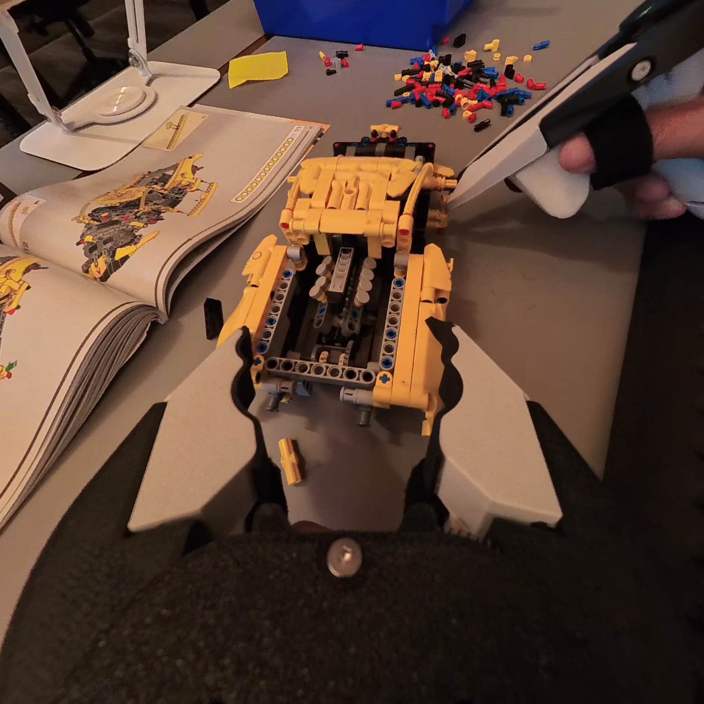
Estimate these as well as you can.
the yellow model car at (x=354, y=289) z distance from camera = 6.7 in
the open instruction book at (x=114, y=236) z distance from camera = 8.9 in
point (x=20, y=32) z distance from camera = 58.6 in
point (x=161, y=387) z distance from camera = 7.7 in
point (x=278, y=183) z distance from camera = 11.0 in
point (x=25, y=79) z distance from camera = 11.8 in
